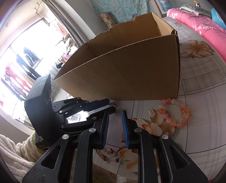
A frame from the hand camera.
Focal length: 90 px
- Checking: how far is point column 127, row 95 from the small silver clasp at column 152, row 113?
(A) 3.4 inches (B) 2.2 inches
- B
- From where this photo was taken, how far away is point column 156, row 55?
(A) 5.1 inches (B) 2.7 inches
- B
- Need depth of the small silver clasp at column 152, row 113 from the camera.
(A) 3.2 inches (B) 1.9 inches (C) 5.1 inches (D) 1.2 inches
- C
